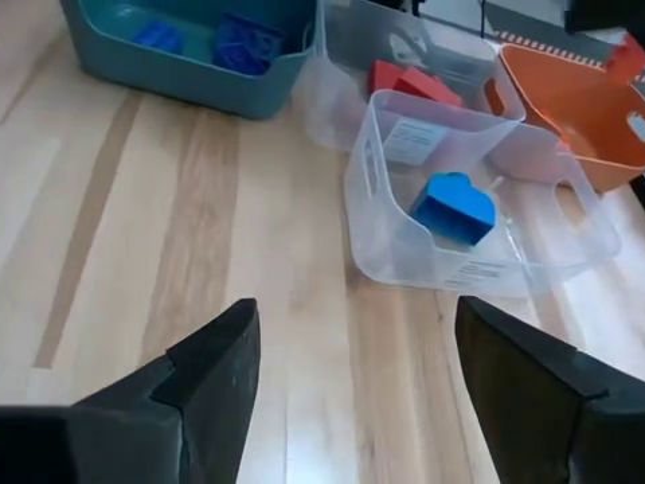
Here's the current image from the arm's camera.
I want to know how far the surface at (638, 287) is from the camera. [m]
Approximately 0.444 m
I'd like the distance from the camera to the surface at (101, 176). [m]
Approximately 0.311 m
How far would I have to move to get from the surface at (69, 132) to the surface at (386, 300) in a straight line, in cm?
Approximately 27.1 cm
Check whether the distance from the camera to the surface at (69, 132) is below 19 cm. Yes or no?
No
